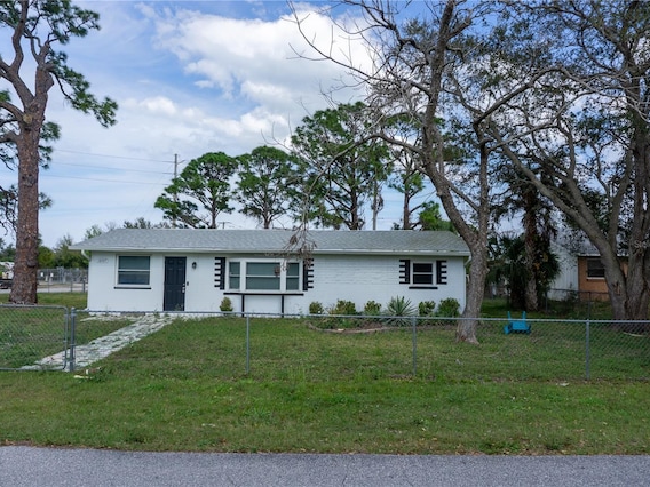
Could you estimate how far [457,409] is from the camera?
6.52 m

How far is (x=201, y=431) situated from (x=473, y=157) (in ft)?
47.4

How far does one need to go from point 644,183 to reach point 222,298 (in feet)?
44.7

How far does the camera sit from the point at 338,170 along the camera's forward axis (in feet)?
95.9

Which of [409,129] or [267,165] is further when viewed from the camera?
[267,165]

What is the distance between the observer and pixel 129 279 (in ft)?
57.0

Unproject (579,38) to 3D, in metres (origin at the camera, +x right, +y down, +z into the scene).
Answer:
(6.98, -5.64, 14.04)

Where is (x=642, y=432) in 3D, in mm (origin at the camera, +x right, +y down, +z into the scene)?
(3581, 2138, 5798)

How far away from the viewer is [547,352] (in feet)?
34.7

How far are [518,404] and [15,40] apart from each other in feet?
68.9

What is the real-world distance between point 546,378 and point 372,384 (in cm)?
306

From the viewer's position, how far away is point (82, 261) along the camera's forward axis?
56670 mm

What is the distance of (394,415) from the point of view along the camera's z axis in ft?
20.4

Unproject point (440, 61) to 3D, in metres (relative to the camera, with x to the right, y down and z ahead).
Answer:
(2.65, -4.22, 11.72)

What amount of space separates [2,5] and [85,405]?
18.5 m

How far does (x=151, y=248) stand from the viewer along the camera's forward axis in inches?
669

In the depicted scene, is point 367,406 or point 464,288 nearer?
point 367,406

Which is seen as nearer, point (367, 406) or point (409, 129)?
point (367, 406)

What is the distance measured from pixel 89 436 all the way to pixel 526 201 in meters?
17.7

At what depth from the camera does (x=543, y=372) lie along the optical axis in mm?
8821

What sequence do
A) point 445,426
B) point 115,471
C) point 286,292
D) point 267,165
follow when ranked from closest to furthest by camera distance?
point 115,471, point 445,426, point 286,292, point 267,165

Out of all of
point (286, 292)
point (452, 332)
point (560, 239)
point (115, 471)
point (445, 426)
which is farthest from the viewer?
point (560, 239)

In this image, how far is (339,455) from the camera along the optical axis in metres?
4.96
